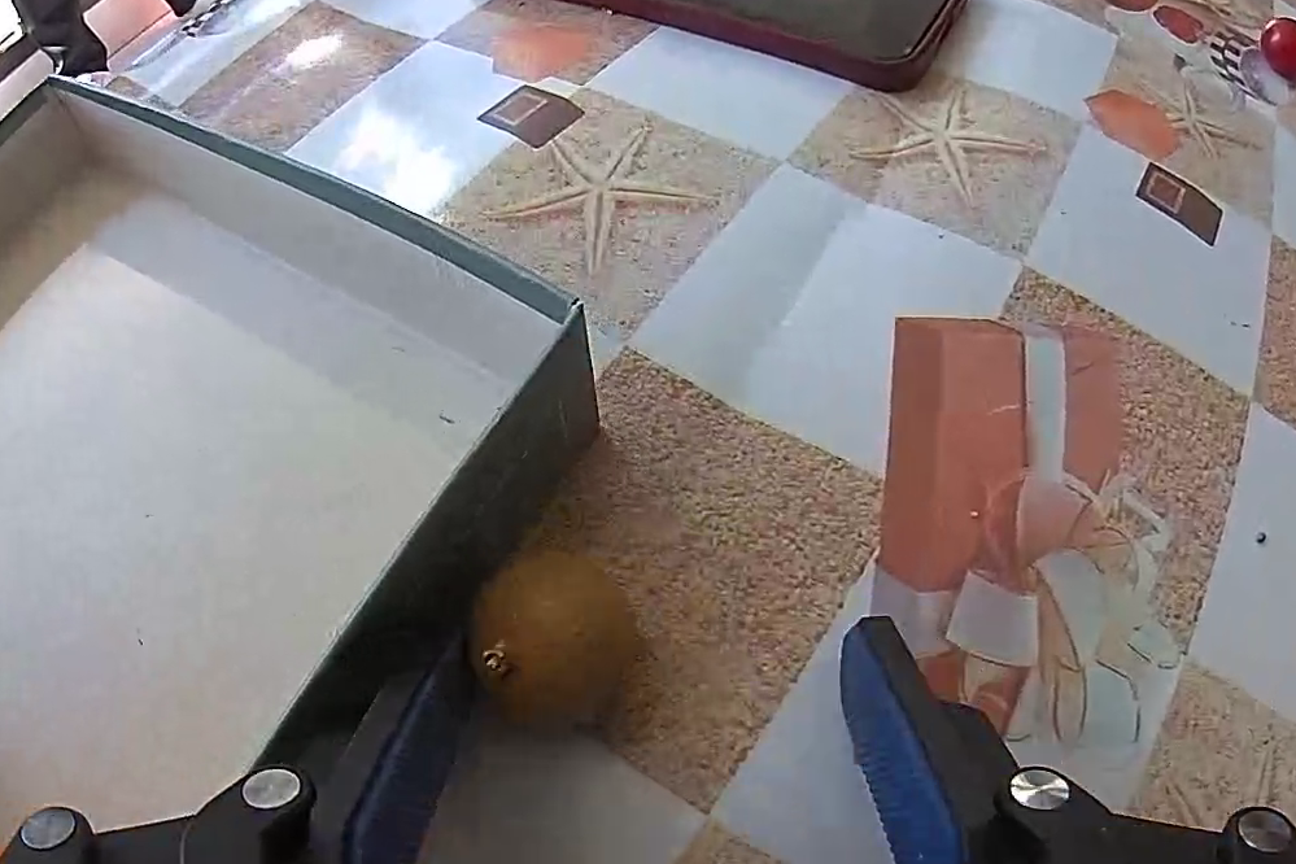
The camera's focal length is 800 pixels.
With pixel x growing to the right, is the x of the yellow fruit near (555,637) minus the x of the phone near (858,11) negative or positive?
Negative
Suppose a leash fixed at the camera lets a toy go as far as the red fruit near (1291,46) at most. Could the toy get to the yellow fruit near (555,637)?
Yes
Which side of the frame, right or left, would you cut away to lose the phone while keeping the yellow fruit near (555,637)?
Right
Suppose a depth sensor's output is colored so far things are bright and near things are dark. Which of the yellow fruit near (555,637) or the red fruit near (1291,46) shows up darker?
The yellow fruit
To lose sight of the red fruit near (1291,46) as quickly as possible by panning, which way should the camera go, left or right?
Left
Treated as a south-up map, would the yellow fruit near (555,637) lie to the north of the red fruit near (1291,46)?
Yes
